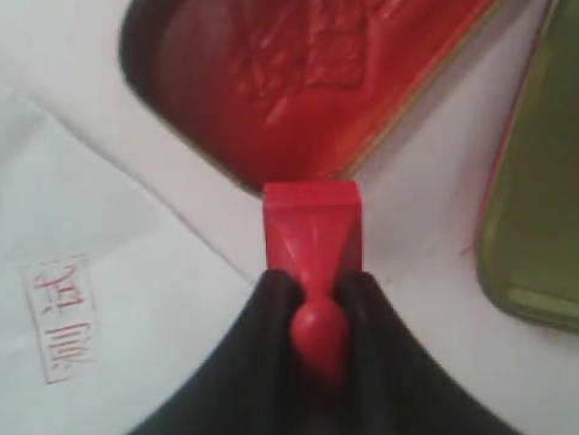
How far do you reckon the spot at (x=357, y=342) is from the red stamp near (x=312, y=230), in centimeters?
Somewhere around 2.4 cm.

Which is closer to the camera if you compare the red stamp near (x=312, y=230) and the spot at (x=83, y=298)?
Pretty sure it's the red stamp near (x=312, y=230).

Distance from camera: which is greater, the spot at (x=501, y=85) or the spot at (x=357, y=342)?
I'd go with the spot at (x=501, y=85).

depth of the open red ink tin near (x=328, y=29)
Give it in centimeters.
It's 18.8 cm away.

Can you estimate how far the open red ink tin near (x=328, y=29) is from the spot at (x=450, y=122), in centimeters?
About 5.3 cm apart.

Camera distance of the spot at (x=450, y=122), in centimeters?
It's roughly 20.3 cm from the lens.

